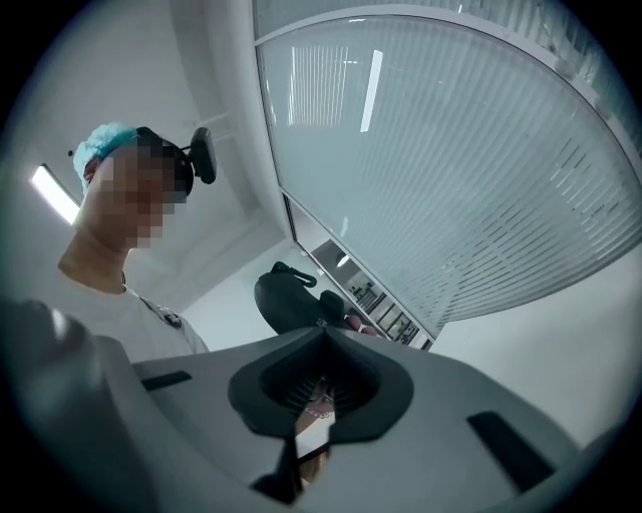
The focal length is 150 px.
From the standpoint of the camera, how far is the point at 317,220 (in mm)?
1118

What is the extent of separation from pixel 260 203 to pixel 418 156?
2541 millimetres

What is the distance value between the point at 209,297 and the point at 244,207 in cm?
151.6

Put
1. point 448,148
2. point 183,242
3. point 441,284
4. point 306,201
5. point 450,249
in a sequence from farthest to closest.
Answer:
point 183,242 > point 306,201 > point 441,284 > point 450,249 > point 448,148

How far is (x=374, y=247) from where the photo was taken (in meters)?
0.78

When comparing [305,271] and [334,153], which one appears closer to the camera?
[334,153]

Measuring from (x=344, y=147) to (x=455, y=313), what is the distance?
87.1 cm

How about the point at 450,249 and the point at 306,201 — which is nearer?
the point at 450,249

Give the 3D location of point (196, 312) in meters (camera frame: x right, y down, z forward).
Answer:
(-1.760, 0.822, 1.667)

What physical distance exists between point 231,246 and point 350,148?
2.38 metres

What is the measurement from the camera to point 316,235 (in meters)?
2.17

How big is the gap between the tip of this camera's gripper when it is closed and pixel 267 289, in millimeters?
61

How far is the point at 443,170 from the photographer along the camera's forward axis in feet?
1.04

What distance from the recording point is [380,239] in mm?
707

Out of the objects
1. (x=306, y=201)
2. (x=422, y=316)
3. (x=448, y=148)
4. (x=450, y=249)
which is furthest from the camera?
(x=306, y=201)

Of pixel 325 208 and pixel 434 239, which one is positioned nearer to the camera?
pixel 434 239

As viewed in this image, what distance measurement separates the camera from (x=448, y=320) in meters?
0.58

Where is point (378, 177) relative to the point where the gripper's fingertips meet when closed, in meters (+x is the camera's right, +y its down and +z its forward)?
(0.216, -0.334, 0.404)

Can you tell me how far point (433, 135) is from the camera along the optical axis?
0.28 metres

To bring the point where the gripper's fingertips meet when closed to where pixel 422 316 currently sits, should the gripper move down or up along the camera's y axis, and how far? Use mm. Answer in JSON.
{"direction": "down", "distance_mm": 310}

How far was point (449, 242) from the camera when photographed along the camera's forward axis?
41.9 cm

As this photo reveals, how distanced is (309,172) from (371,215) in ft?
1.54

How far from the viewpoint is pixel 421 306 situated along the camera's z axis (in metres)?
0.71

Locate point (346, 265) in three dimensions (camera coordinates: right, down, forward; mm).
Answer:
(687, 337, 4280)

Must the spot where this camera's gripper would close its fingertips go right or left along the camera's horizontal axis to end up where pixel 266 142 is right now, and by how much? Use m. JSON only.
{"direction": "left", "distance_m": 0.418}

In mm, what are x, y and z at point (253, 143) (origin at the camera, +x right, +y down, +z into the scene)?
(-646, -1024, 1158)

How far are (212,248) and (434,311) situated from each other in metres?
2.91
